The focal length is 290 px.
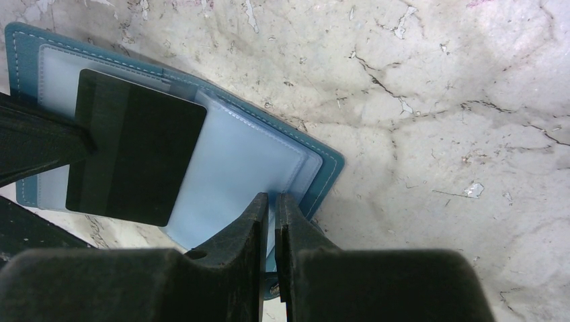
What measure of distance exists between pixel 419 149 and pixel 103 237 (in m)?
0.225

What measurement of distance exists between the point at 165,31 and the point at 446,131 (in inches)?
5.56

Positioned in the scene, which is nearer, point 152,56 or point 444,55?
point 444,55

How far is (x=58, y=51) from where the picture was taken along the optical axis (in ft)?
0.404

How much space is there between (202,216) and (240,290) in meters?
0.115

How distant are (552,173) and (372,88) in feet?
0.269

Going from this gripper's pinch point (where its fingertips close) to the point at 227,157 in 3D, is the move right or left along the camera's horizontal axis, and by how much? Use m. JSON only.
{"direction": "left", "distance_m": 0.024}

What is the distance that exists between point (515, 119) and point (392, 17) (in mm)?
65

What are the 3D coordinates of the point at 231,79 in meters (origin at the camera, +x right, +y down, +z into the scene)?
(-0.028, -0.041, 0.144)

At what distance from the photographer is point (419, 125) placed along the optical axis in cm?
12.7

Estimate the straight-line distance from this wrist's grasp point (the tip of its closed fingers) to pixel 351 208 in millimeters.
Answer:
40

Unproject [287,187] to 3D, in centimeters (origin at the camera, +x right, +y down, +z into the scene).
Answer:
(0.0, 1.2, 14.9)

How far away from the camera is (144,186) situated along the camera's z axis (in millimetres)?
158

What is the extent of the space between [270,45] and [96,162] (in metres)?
0.104

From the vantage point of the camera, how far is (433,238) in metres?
0.144

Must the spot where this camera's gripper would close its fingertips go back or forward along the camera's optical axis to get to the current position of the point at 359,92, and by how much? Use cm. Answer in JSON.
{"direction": "back", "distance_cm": 2.0}

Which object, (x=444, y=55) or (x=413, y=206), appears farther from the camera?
(x=413, y=206)

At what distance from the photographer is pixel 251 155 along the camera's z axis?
0.148m

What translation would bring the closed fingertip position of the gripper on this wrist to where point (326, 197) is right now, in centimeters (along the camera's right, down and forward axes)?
(2.7, 0.0, 0.3)

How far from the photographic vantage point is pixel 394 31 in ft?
0.384

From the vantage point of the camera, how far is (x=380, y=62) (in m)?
0.123

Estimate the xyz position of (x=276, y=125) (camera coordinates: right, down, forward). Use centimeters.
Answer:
(-0.5, -1.8, 14.4)

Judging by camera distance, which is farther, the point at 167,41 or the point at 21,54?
the point at 167,41

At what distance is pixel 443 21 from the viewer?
0.111 m

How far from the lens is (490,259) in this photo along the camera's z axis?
140 mm
